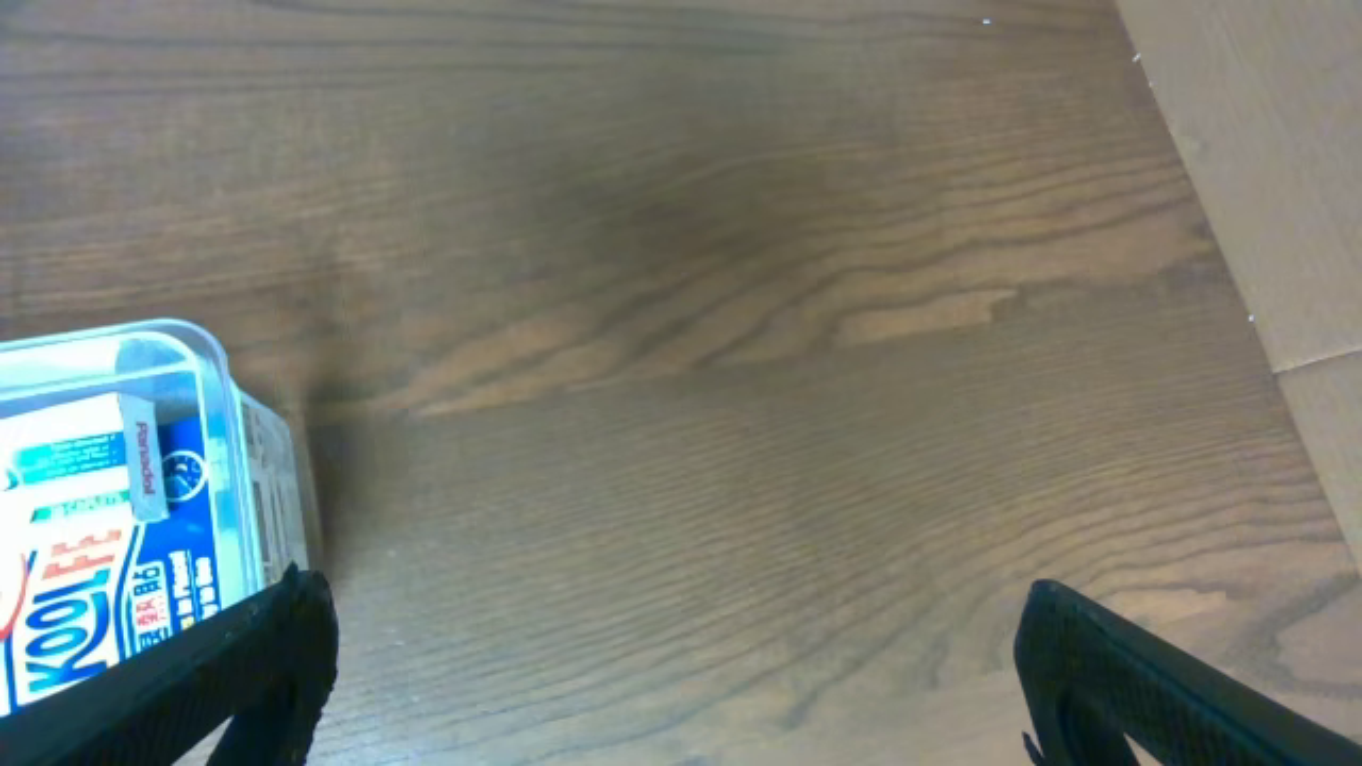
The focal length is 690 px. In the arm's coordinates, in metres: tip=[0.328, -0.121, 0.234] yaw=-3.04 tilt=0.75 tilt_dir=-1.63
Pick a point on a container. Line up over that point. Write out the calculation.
Container: at (154, 360)
Going straight down, the gripper lands at: (600, 610)
Error right in the picture ≈ -0.172 m
Error up in the picture ≈ 0.087 m
Picture right, in the arm's axes = (cos(yaw), sin(yaw)) = (cos(-3.04), sin(-3.04)) = (-0.995, -0.101)
Picture up, in the arm's axes = (-sin(yaw), cos(yaw)) = (0.101, -0.995)
Move = error right × picture right + error up × picture up = -0.172 × (-0.995, -0.101) + 0.087 × (0.101, -0.995) = (0.180, -0.069) m
New position = tip + move = (0.328, -0.121) + (0.180, -0.069) = (0.508, -0.190) m
Distance to move = √(0.180² + (-0.069)²) = 0.193 m
Already lined up (within 0.02 m)? 0.193 ≥ 0.02, so no
